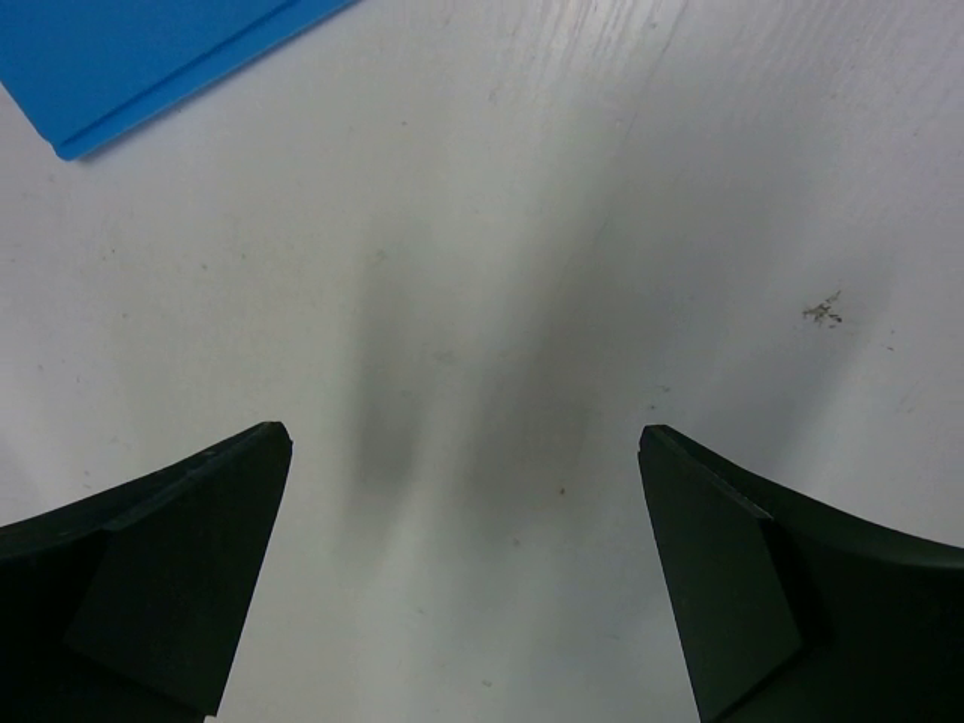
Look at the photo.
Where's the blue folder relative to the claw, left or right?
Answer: left
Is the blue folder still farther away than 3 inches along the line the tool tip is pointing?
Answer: yes
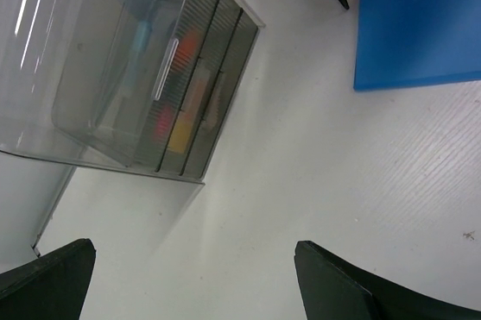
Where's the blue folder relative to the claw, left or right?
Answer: right
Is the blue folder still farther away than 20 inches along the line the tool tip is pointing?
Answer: no
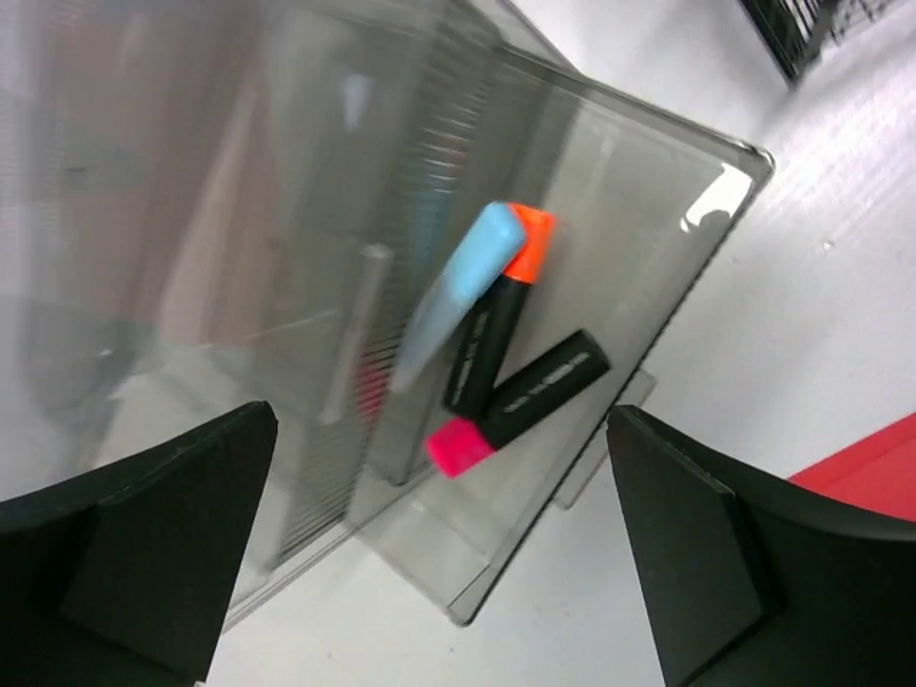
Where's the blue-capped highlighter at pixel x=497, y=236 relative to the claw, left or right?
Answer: right
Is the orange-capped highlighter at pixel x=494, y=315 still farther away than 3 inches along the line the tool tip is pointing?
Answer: yes
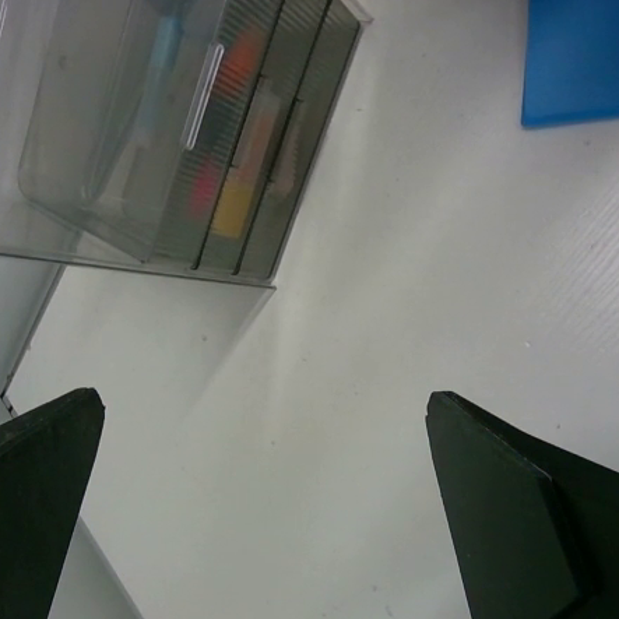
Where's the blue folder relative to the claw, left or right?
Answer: right
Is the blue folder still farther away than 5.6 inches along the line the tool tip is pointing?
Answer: yes
